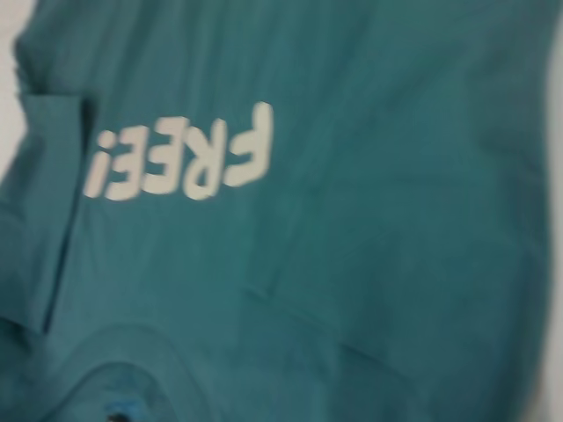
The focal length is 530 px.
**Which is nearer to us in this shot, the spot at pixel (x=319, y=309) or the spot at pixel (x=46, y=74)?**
The spot at pixel (x=319, y=309).

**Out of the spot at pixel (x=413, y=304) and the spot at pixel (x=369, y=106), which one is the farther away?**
The spot at pixel (x=369, y=106).

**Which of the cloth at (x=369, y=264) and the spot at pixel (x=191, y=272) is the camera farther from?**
The spot at pixel (x=191, y=272).

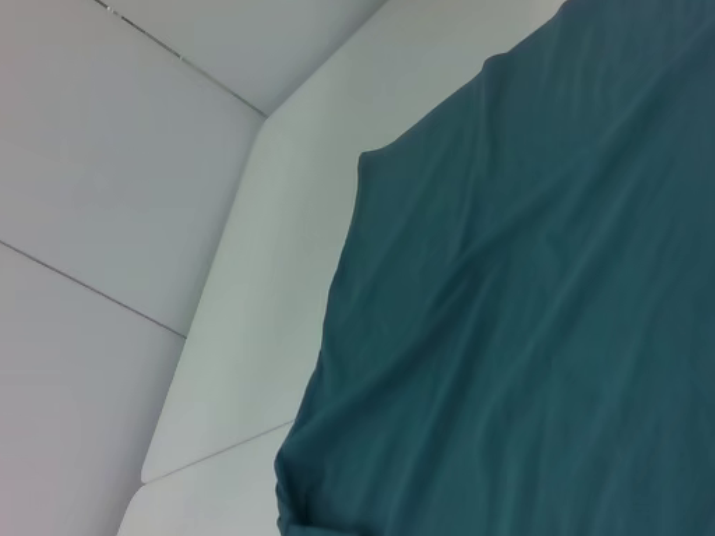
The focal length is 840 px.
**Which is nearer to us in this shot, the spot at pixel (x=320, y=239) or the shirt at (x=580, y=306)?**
The shirt at (x=580, y=306).

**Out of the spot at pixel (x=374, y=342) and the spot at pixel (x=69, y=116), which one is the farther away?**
The spot at pixel (x=69, y=116).

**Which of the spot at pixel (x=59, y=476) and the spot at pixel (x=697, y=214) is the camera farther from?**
The spot at pixel (x=59, y=476).

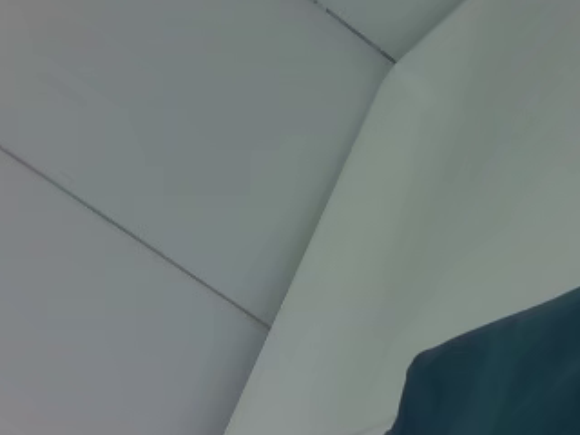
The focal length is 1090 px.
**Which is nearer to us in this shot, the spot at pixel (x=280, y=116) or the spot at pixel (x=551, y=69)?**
The spot at pixel (x=551, y=69).

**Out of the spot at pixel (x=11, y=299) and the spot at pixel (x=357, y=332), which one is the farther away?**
The spot at pixel (x=11, y=299).

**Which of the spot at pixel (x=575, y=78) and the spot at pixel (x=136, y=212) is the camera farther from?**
The spot at pixel (x=136, y=212).

